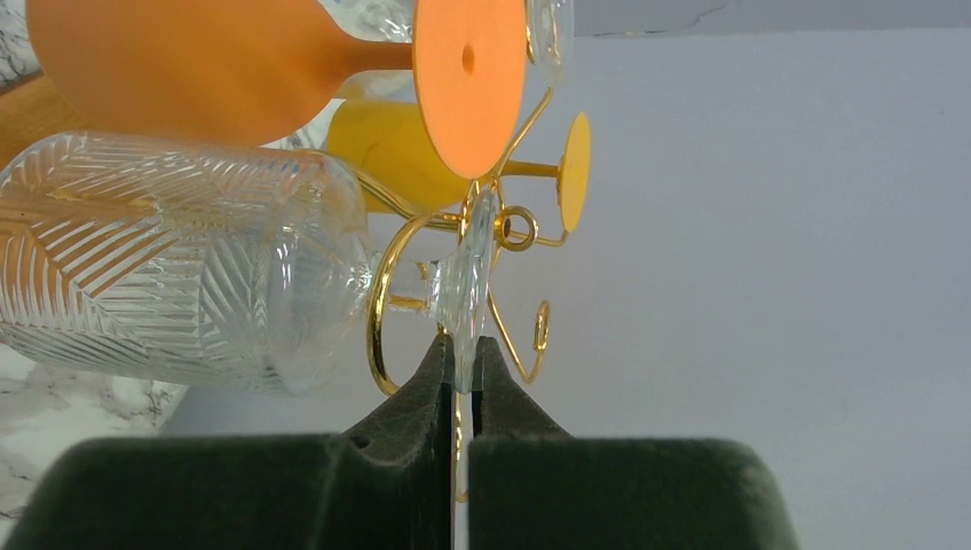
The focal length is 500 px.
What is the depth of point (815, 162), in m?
0.477
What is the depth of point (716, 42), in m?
0.588
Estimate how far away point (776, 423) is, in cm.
37.5
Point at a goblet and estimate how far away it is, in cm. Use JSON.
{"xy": [194, 272], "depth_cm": 12.1}
